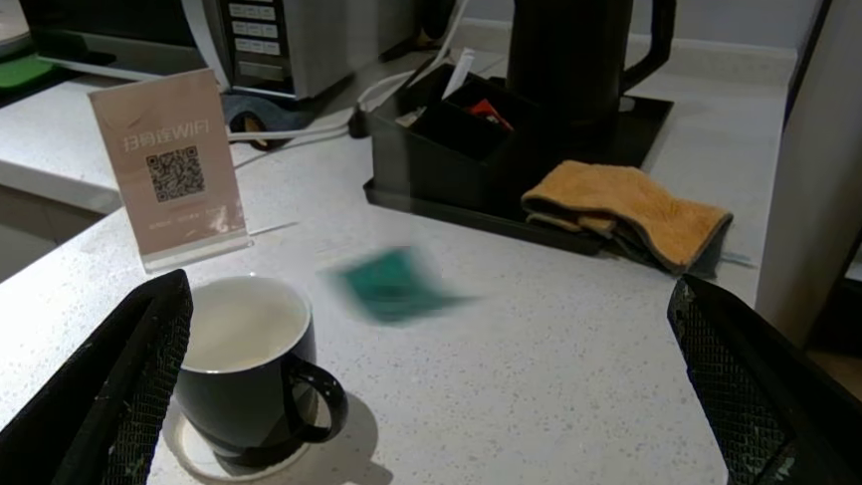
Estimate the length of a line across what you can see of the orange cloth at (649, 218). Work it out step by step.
Real span ≈ 16.7 cm
Edges: (542, 180), (721, 245)
Apparent span = √((721 − 542)² + (245 − 180)²) = 190 px
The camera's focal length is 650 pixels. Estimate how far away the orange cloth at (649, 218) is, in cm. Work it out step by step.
Depth = focal length × real span / apparent span = 650 × 16.7 / 190 = 57.1 cm
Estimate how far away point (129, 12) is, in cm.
84.5
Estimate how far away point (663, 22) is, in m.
0.665
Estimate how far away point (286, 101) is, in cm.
79.0
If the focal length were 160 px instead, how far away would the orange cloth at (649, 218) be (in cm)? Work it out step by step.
Depth = focal length × real span / apparent span = 160 × 16.7 / 190 = 14.1 cm
